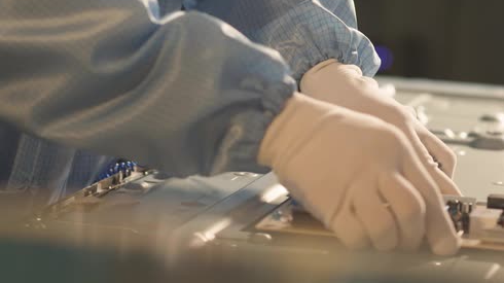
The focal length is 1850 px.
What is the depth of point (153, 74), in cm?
138.6
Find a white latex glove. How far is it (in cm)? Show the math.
Location: (357, 177)
Opposite edges: (275, 119), (458, 247)
Span in the image = sqrt((458 - 275)**2 + (247 - 119)**2) = 223 px
Actual span ~ 16.3 cm
Distance = focal length * actual span / span in the image = 1850 * 16.3 / 223 = 135.2 cm
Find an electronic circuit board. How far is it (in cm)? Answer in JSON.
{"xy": [474, 225], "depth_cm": 137.6}
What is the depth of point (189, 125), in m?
1.370
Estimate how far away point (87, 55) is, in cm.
139.6
